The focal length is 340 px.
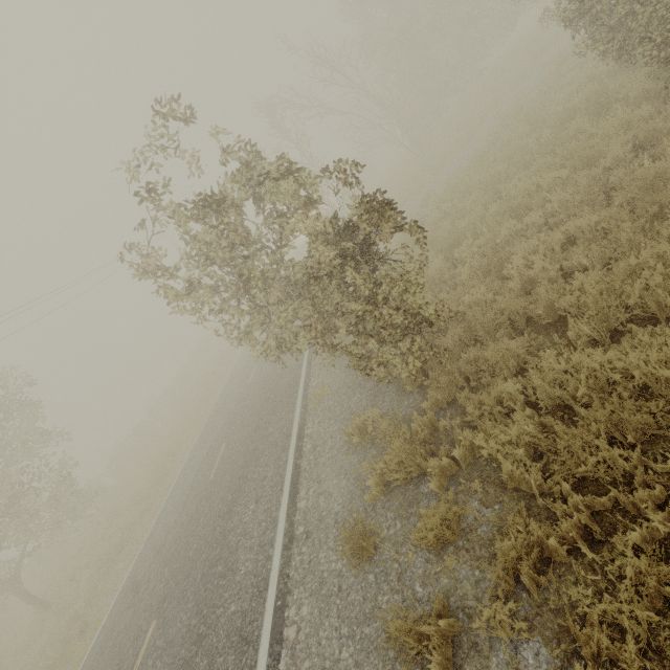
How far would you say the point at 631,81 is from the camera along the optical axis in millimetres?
7480

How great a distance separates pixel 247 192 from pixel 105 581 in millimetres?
13939

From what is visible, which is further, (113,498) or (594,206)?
(113,498)

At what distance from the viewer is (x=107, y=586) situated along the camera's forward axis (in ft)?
36.5

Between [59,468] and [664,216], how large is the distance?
19.4 m

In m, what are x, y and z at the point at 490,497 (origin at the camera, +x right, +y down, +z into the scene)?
(1.85, 1.94, 3.99)

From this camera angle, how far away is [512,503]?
3.82 metres

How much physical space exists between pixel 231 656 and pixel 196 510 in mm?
4971

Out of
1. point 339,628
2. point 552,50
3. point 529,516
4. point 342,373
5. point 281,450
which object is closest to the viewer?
point 529,516

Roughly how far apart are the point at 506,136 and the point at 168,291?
39.8ft

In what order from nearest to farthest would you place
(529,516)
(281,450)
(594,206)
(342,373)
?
1. (529,516)
2. (594,206)
3. (281,450)
4. (342,373)

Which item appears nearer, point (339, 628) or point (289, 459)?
point (339, 628)

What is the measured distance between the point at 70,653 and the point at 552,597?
13334 mm

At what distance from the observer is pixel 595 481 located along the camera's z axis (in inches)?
136

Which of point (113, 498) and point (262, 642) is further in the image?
point (113, 498)

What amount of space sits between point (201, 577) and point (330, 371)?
5.51 meters

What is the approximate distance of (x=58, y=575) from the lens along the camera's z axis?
16.5 meters

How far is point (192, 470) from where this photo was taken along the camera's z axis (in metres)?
12.1

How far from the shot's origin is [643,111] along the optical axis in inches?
261

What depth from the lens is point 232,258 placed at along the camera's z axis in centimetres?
675

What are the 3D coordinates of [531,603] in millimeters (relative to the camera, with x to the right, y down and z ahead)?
(1785, 2442, 3047)

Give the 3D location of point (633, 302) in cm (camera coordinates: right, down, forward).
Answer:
(354, -39, 396)

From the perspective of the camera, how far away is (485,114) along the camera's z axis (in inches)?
732
